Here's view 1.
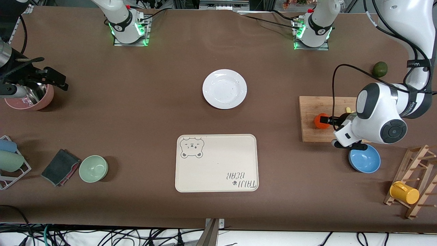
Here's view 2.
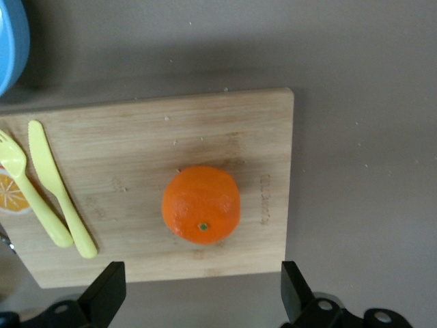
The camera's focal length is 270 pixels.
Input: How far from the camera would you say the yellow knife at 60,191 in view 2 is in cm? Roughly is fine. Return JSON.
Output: {"value_cm": 27}
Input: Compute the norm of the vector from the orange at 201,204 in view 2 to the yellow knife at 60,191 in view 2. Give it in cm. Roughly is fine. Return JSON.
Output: {"value_cm": 16}
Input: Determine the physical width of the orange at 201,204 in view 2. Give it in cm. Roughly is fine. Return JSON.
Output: {"value_cm": 7}
